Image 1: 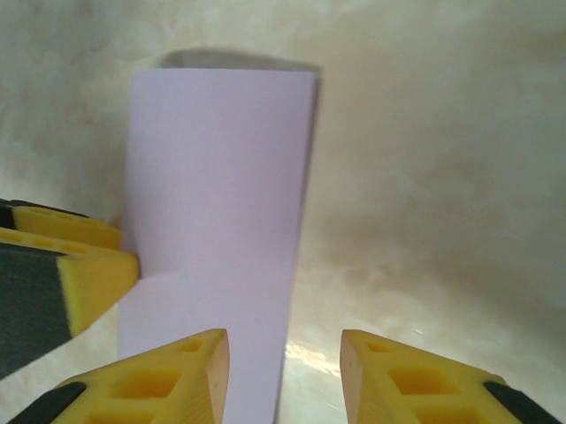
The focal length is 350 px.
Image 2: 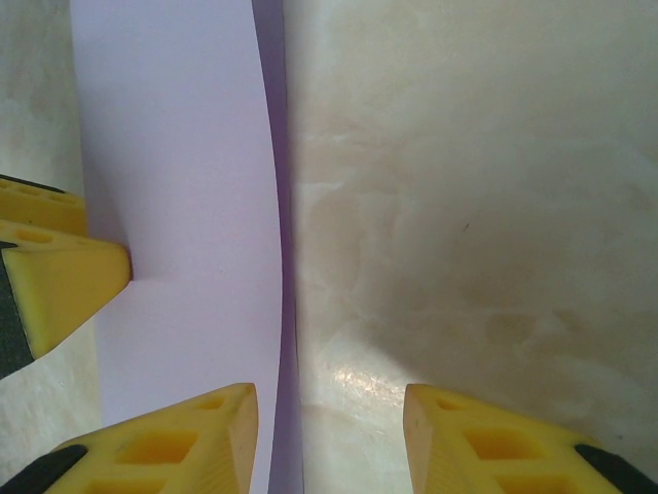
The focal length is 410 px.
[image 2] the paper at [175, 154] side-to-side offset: 6 cm to the left.
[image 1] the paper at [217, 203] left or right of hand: Left.
